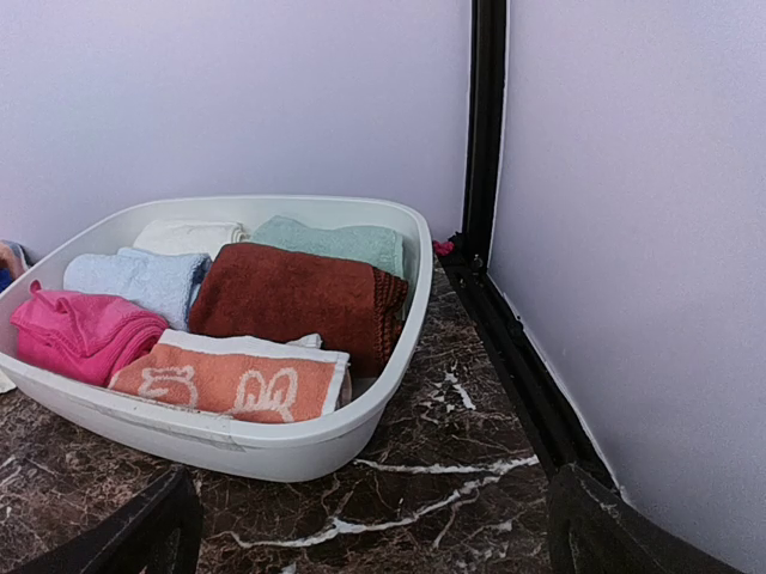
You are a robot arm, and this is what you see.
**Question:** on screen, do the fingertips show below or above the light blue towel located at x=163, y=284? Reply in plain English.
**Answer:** In the shot, the fingertips are below the light blue towel located at x=163, y=284.

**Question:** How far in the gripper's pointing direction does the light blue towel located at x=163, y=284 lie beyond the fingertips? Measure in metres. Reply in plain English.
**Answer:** About 0.20 m, forward only.

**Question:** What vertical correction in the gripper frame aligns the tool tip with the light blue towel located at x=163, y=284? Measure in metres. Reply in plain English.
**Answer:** Shift 0.04 m down.

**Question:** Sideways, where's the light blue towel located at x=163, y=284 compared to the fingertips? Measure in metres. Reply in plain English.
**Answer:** 0.16 m to the left or so.

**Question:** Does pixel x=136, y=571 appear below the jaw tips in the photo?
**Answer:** Yes.

